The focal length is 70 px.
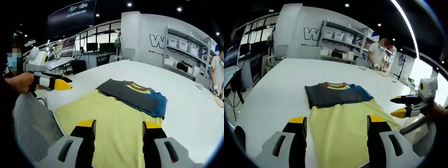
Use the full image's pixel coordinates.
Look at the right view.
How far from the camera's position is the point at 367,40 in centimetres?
276.7

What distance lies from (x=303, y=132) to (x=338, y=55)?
2.342m

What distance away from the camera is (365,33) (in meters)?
2.147

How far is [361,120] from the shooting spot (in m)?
0.244

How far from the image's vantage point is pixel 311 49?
1.220 m

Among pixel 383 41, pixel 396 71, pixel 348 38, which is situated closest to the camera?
pixel 383 41

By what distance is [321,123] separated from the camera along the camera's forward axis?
0.202m

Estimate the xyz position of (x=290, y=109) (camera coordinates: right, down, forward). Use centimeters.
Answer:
(-16.7, 9.0, 21.3)

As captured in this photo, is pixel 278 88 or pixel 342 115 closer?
pixel 342 115

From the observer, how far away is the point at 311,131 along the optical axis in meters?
0.169

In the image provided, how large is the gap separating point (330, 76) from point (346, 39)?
202.7 cm

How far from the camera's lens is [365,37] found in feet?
7.258

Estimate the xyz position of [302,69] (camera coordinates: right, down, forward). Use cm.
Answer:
(-30.1, -12.2, 57.2)

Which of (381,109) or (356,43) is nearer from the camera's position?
(381,109)

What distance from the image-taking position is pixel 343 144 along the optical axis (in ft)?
0.496

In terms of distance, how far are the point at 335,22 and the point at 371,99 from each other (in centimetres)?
229.3

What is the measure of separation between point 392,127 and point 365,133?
0.485 ft
